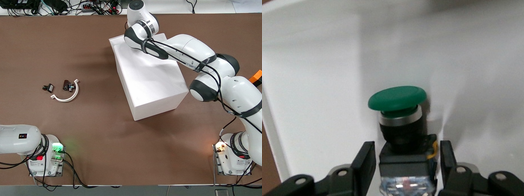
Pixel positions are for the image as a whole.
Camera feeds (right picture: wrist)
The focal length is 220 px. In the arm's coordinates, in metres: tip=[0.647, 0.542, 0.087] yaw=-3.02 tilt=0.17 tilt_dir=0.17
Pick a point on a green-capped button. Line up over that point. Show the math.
Green-capped button: at (399, 116)
Spot straight below the gripper: (406, 152)
Gap right in the picture ~ 0.000 m
Gap up in the picture ~ 0.033 m
Picture right, in the arm's axes = (cos(yaw), sin(yaw)) = (cos(-3.02), sin(-3.02)) = (-0.993, -0.121)
Picture up, in the arm's axes = (-sin(yaw), cos(yaw)) = (0.121, -0.993)
Move = gap right * picture right + gap up * picture up = 0.000 * (-0.993, -0.121) + 0.033 * (0.121, -0.993) = (0.004, -0.033) m
Target = tip + move = (0.647, 0.542) + (0.004, -0.033) = (0.651, 0.509) m
Length of the move = sqrt(0.004**2 + (-0.033)**2) = 0.033 m
Lined up to begin with (within 0.02 m)? 0.033 >= 0.02, so no
